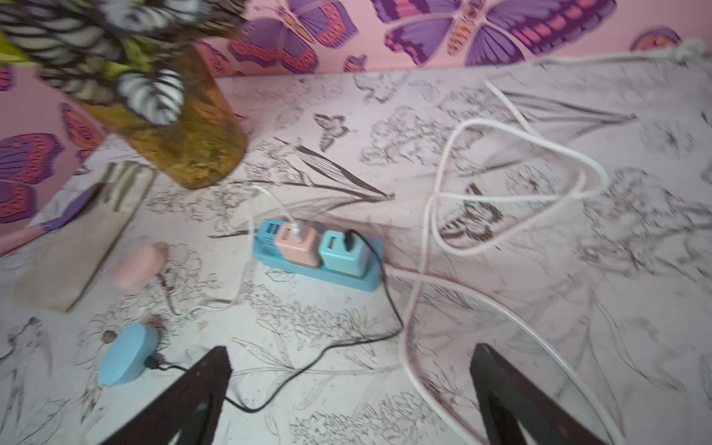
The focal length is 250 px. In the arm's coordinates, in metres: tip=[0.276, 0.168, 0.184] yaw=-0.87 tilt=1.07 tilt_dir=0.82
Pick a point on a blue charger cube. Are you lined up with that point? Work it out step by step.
Blue charger cube: at (342, 252)
Going straight down, the gripper lands at: (389, 383)
Offset right in the image ≈ -0.028 m
Offset up in the image ≈ 0.093 m
Image right, in the arm's axes = (cos(yaw), sin(yaw)) = (cos(-0.87), sin(-0.87)) = (0.645, -0.764)
Image up, in the arm's axes = (-sin(yaw), cos(yaw)) = (0.764, 0.645)
Move = offset right × image right + offset up × image up = -0.028 × (0.645, -0.764) + 0.093 × (0.764, 0.645) = (0.053, 0.081) m
Goal = tip + move = (0.276, 0.168) + (0.053, 0.081) = (0.329, 0.249) m
Distance to move = √(0.053² + 0.081²) = 0.097 m
Lined up (within 0.02 m)? 0.097 ≥ 0.02, so no
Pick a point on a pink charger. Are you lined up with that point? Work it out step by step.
Pink charger: at (299, 246)
Going straight down, the gripper lands at: (389, 383)
Offset right in the image ≈ -0.072 m
Offset up in the image ≈ 0.102 m
Image right, in the arm's axes = (cos(yaw), sin(yaw)) = (cos(-0.87), sin(-0.87)) = (0.645, -0.764)
Image up, in the arm's axes = (-sin(yaw), cos(yaw)) = (0.764, 0.645)
Move = offset right × image right + offset up × image up = -0.072 × (0.645, -0.764) + 0.102 × (0.764, 0.645) = (0.031, 0.121) m
Goal = tip + move = (0.276, 0.168) + (0.031, 0.121) = (0.307, 0.289) m
Distance to move = √(0.031² + 0.121²) = 0.125 m
Lined up (within 0.02 m)? 0.125 ≥ 0.02, so no
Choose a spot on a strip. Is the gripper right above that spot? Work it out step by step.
Strip: at (270, 259)
Going straight down, the gripper lands at: (389, 383)
Offset right in the image ≈ -0.126 m
Offset up in the image ≈ 0.116 m
Image right, in the arm's axes = (cos(yaw), sin(yaw)) = (cos(-0.87), sin(-0.87)) = (0.645, -0.764)
Image up, in the arm's axes = (-sin(yaw), cos(yaw)) = (0.764, 0.645)
Move = offset right × image right + offset up × image up = -0.126 × (0.645, -0.764) + 0.116 × (0.764, 0.645) = (0.007, 0.171) m
Goal = tip + move = (0.276, 0.168) + (0.007, 0.171) = (0.283, 0.339) m
Distance to move = √(0.007² + 0.171²) = 0.171 m
Lined up (within 0.02 m)? 0.171 ≥ 0.02, so no
